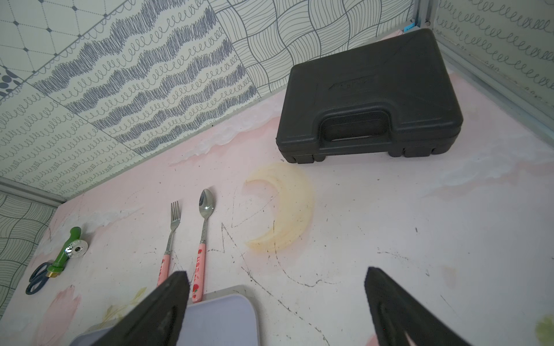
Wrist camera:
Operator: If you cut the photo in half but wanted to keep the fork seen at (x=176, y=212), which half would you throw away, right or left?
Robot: Right.
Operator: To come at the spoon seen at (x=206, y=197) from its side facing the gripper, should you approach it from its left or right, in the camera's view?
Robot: Right.
